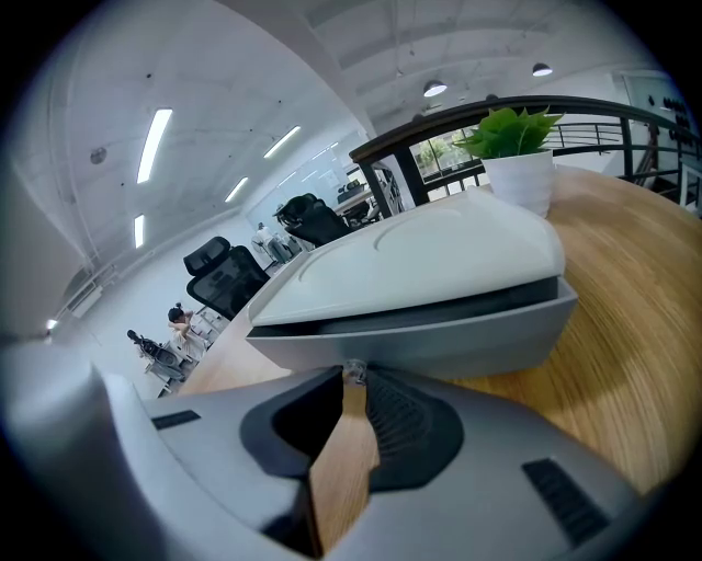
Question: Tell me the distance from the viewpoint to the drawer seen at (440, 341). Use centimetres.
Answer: roughly 8.7 centimetres

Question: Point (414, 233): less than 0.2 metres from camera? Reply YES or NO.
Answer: YES

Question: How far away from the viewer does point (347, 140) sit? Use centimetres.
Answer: roughly 367.9 centimetres

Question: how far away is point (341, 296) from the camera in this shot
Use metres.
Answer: roughly 0.119 metres

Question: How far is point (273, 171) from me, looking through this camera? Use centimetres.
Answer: roughly 425.7 centimetres

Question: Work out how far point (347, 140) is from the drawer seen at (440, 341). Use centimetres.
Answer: roughly 541.8 centimetres

